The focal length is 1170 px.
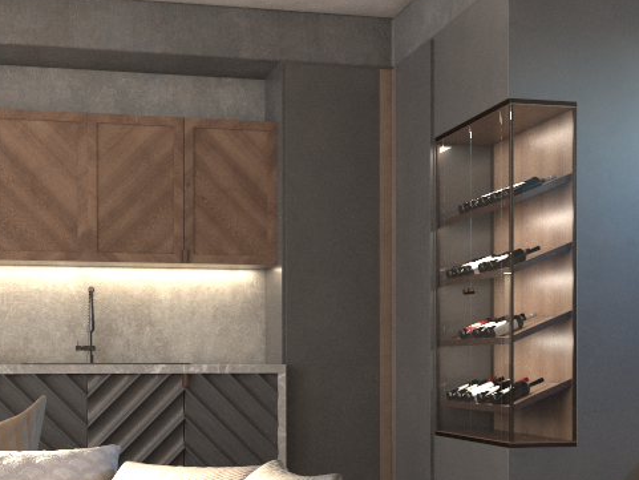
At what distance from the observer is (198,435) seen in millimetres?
6679

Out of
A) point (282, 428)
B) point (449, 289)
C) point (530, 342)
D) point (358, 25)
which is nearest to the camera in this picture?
point (530, 342)

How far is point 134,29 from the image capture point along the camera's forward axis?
692 cm

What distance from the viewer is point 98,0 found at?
22.6 feet

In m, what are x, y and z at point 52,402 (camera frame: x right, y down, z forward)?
(-1.50, 0.91, 6.51)

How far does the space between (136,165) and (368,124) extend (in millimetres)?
1415

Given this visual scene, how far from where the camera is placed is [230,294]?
7.39m

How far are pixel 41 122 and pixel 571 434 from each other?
3.50 m

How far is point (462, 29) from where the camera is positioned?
20.3 ft

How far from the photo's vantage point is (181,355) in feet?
23.9

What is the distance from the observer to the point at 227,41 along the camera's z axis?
23.1 feet

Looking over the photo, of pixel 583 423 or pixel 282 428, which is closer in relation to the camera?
pixel 583 423

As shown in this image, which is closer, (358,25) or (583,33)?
(583,33)

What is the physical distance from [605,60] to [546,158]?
22.3 inches

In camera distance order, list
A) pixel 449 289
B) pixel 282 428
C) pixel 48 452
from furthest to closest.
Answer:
pixel 282 428, pixel 449 289, pixel 48 452

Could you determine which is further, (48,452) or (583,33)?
(583,33)

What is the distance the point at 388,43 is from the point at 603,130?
1.98 metres

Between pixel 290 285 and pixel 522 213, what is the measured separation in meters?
1.86

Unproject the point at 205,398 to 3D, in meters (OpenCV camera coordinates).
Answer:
(-0.66, 0.91, 6.73)

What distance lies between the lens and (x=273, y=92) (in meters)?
7.34

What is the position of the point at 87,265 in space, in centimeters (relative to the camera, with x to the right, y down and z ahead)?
(-141, 15, 710)

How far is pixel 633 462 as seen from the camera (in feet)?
18.3

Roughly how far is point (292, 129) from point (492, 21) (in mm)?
1652
